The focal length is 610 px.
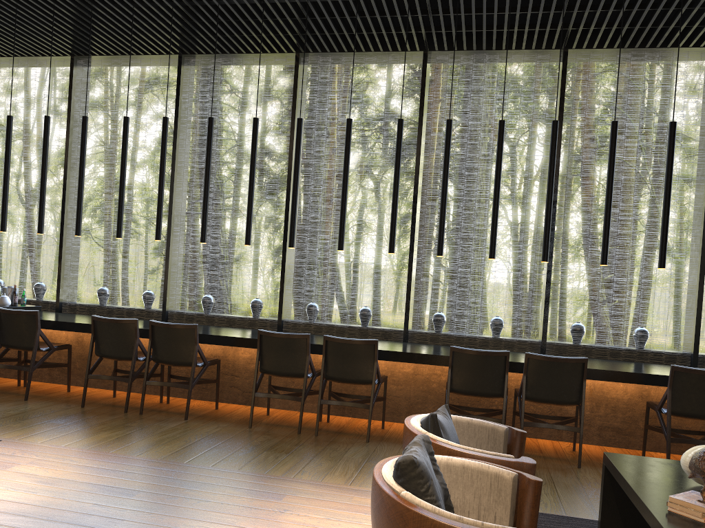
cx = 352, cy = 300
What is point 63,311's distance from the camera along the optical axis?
7.88 metres

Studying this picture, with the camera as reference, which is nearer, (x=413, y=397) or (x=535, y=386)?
(x=535, y=386)

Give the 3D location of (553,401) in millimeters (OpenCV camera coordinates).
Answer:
(1559, 789, 4718)

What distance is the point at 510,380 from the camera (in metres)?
5.48

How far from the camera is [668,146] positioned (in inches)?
206

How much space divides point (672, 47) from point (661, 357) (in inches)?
127

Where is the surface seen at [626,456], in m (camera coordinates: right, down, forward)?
(1.30, 0.74, 2.88)

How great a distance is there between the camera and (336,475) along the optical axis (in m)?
3.97

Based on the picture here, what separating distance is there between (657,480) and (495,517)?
730 millimetres

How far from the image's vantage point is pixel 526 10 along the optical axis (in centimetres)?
586

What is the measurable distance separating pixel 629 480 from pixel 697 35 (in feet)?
17.5

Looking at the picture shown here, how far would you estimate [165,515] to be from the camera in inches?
122

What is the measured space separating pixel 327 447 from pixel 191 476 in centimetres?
121

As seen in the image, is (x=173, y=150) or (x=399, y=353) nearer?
(x=399, y=353)

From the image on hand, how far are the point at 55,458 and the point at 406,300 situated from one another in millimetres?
4021

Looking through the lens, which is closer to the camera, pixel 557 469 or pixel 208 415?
pixel 557 469

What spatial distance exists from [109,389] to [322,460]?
10.1 ft

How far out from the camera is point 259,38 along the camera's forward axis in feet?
22.3

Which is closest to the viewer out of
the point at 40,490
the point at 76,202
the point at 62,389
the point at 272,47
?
the point at 40,490

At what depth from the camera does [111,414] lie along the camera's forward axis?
5.25 metres

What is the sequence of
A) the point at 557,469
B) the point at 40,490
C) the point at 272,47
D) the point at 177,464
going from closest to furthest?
the point at 40,490
the point at 177,464
the point at 557,469
the point at 272,47

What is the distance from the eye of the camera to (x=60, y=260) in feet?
25.6

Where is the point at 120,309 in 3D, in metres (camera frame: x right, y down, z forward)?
(-2.94, 0.11, 7.70)
